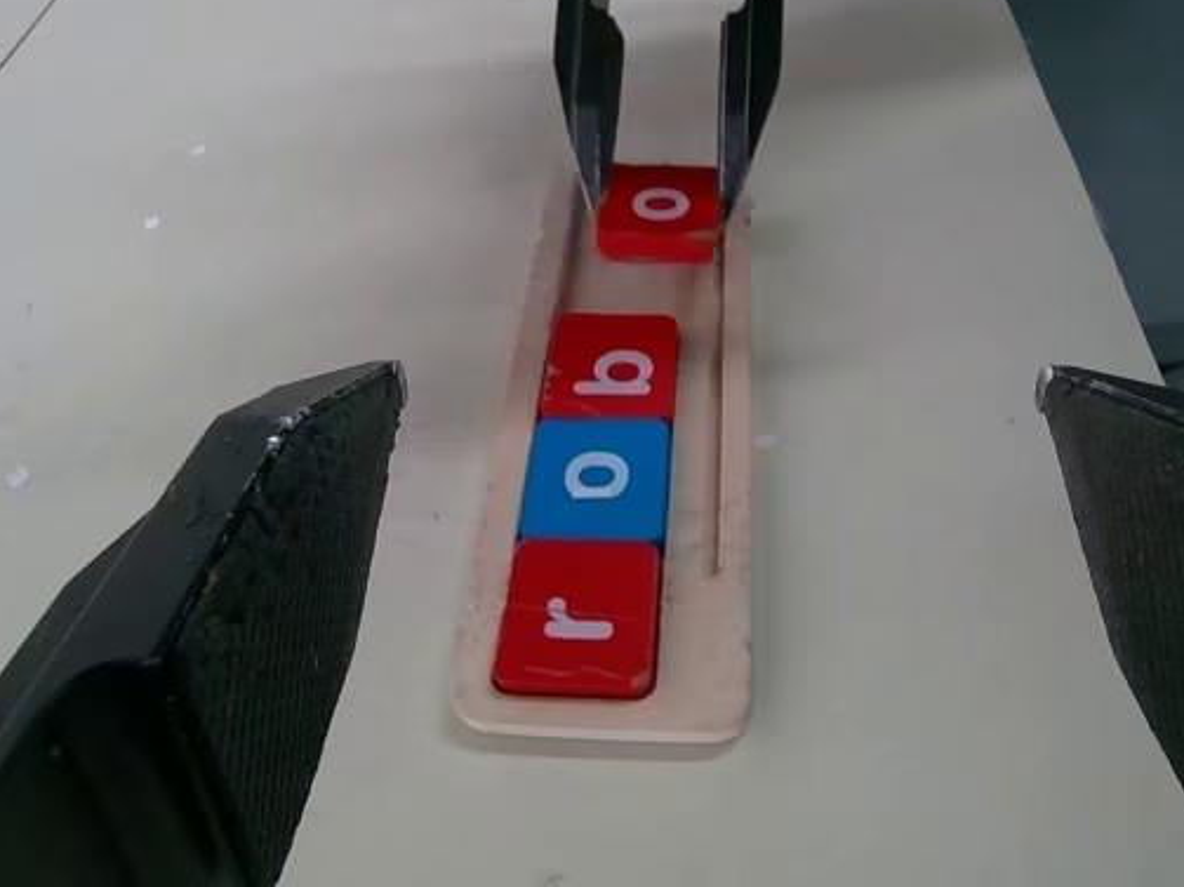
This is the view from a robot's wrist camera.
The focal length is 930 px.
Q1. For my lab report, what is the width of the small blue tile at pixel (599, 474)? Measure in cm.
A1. 3.1

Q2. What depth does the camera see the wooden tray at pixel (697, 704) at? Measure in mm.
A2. 173

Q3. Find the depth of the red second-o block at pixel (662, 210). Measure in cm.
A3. 23.0

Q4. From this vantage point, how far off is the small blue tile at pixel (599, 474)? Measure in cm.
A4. 20.4

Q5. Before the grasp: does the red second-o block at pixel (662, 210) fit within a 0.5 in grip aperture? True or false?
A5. False.

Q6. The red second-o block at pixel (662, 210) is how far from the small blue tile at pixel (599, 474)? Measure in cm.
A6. 6.8

